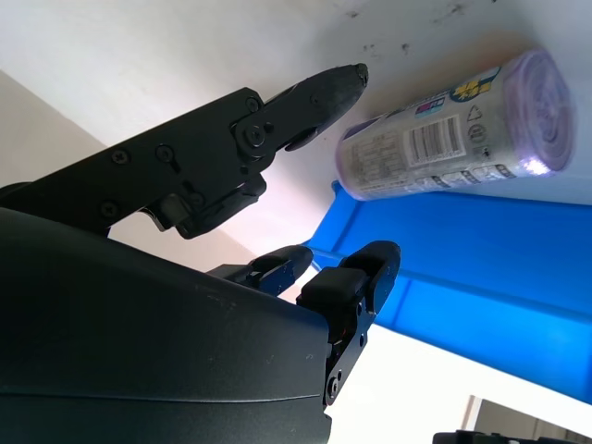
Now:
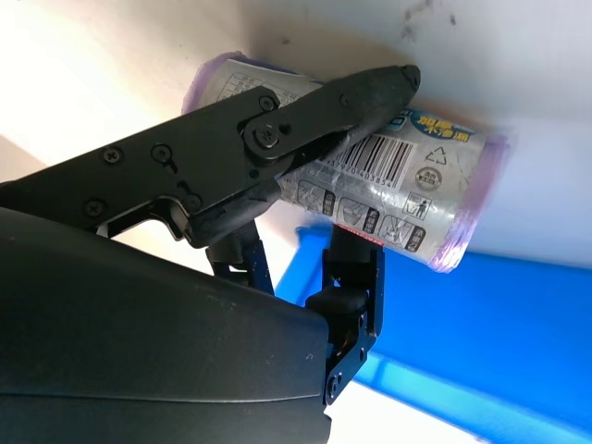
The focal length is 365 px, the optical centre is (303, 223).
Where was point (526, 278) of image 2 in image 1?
[532, 216]
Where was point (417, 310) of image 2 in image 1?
[441, 242]
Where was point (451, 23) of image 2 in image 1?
[493, 2]
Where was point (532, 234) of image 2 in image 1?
[539, 178]
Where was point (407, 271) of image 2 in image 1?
[432, 213]
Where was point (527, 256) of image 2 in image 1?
[534, 198]
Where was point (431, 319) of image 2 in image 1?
[453, 249]
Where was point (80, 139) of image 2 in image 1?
[127, 101]
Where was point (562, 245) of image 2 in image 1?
[563, 187]
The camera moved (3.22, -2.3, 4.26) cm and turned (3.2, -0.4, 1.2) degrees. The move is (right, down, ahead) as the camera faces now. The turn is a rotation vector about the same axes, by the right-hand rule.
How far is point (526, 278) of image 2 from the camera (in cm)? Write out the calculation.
In image 1: (532, 216)
Lens distortion: small
Corrected for the turn = (532, 216) rotated by (-3.2, 0.4, -1.2) degrees = (536, 232)
Parallax in y = 232 - 278 = -46 px
Pixels from centre = 232 - 223 = 9 px
Depth = (focal length * move down - pixels from centre * move ahead) / parallax = (365 * (-2.3) - 9 * 4.26) / (-46) = (-839.5 - 38.34) / (-46) = -877.84 / (-46) = 19.1 cm
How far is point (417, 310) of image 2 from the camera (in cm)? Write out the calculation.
In image 1: (441, 242)
Lens distortion: small
Corrected for the turn = (441, 242) rotated by (-3.2, 0.4, -1.2) degrees = (445, 260)
Parallax in y = 260 - 310 = -50 px
Pixels from centre = 260 - 223 = 37 px
Depth = (focal length * move down - pixels from centre * move ahead) / parallax = (365 * (-2.3) - 37 * 4.26) / (-50) = (-839.5 - 157.62) / (-50) = -997.12 / (-50) = 19.9 cm
